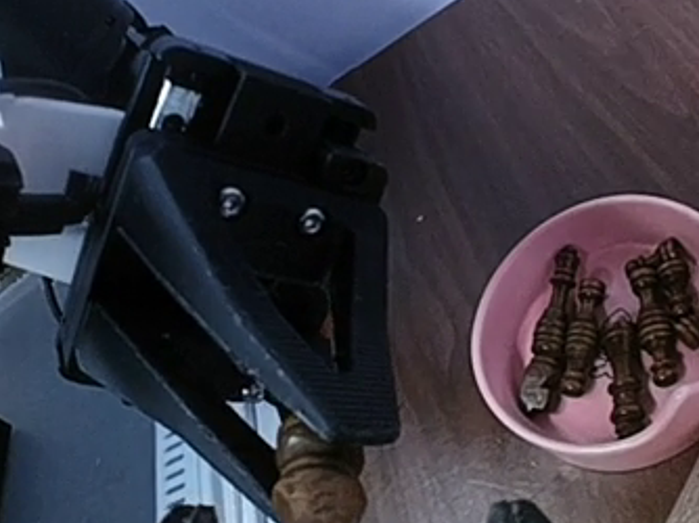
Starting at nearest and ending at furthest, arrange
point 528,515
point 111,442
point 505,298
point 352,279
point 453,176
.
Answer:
point 528,515 < point 352,279 < point 505,298 < point 453,176 < point 111,442

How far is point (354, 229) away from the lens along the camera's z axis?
179 mm

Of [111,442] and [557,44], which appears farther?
[111,442]

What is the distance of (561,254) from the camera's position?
0.345 metres

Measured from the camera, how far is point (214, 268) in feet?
0.469

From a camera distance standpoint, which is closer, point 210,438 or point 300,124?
point 210,438

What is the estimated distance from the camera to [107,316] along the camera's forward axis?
0.161 m

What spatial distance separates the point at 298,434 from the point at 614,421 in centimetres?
20.7

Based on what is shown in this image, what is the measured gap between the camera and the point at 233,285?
0.467 ft

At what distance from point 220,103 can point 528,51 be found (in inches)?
14.24

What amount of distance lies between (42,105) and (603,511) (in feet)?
0.887

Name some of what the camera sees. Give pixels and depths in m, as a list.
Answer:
- pink bowl (645, 440): 0.254 m

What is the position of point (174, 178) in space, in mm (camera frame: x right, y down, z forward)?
(-39, -18, 155)

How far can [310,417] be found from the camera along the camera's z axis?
0.129 meters

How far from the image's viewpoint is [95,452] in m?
0.509

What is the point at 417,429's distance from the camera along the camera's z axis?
0.370m

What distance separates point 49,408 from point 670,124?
0.532 metres

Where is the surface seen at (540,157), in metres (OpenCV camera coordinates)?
(0.117, -0.062, 0.421)
